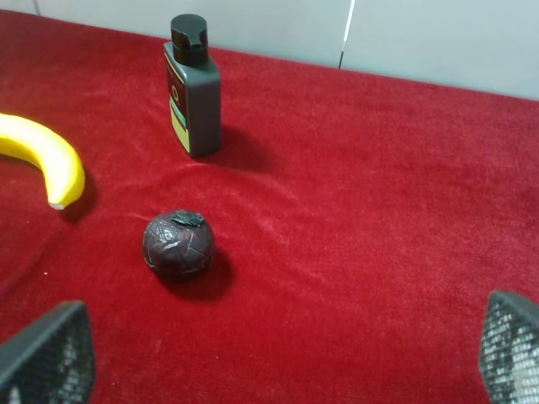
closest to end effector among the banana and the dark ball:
The dark ball
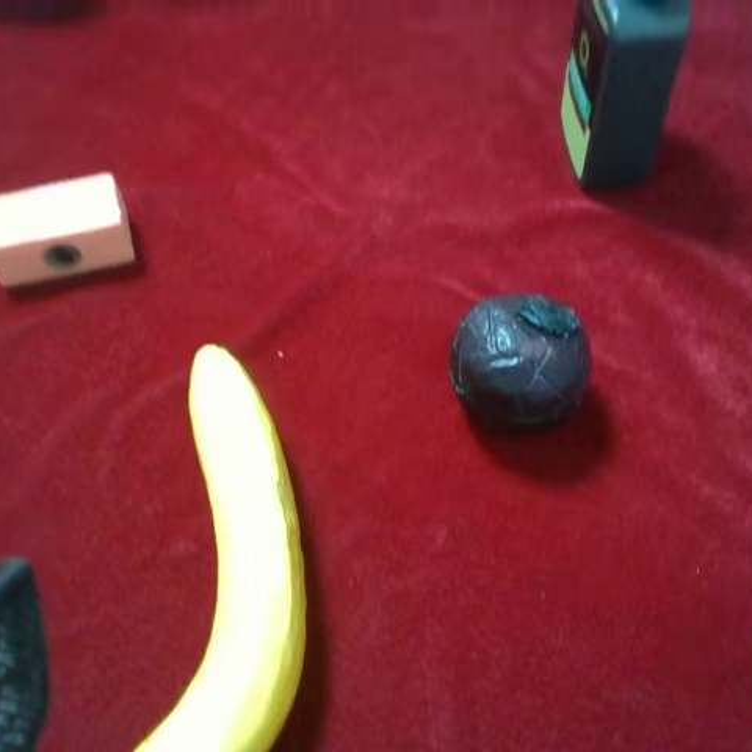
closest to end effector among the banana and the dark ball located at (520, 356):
The banana
